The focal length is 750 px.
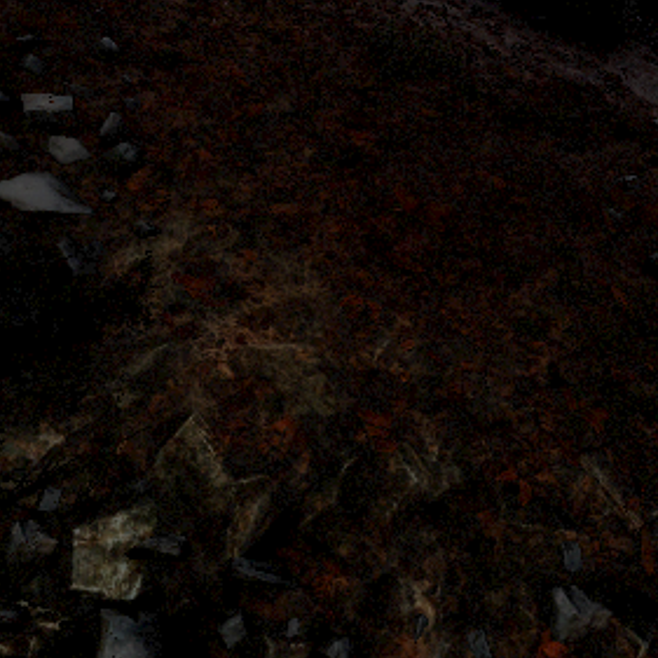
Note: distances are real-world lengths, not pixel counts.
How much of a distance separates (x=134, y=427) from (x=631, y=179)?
1811mm

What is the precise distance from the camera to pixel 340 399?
1716 millimetres

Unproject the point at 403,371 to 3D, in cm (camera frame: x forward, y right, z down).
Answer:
(176, 18, 10)

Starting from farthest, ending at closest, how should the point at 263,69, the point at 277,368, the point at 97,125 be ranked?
the point at 263,69 > the point at 97,125 > the point at 277,368

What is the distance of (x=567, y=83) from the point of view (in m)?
2.87

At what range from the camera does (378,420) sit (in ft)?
5.43

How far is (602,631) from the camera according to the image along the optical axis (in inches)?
57.9

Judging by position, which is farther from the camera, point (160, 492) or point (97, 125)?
point (97, 125)

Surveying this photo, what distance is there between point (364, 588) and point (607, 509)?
1.92 feet

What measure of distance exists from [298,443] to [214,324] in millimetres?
368

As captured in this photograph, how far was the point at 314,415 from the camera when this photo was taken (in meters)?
1.68

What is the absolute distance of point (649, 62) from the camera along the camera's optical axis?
3.46 metres

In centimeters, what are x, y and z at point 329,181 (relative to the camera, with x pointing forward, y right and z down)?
(217, 1, -43)

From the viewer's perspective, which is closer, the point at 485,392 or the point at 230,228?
the point at 485,392

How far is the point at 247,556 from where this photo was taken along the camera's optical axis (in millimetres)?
1468

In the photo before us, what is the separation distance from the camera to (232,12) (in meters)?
2.73

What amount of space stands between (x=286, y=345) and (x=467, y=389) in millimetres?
443

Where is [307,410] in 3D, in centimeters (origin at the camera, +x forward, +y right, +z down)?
(168, -4, 18)

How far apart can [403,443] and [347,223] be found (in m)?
0.65

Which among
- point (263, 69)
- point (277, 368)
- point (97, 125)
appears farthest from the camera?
point (263, 69)

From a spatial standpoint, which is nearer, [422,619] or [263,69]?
[422,619]

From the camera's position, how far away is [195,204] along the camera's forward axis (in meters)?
2.03

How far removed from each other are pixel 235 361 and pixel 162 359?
161 mm
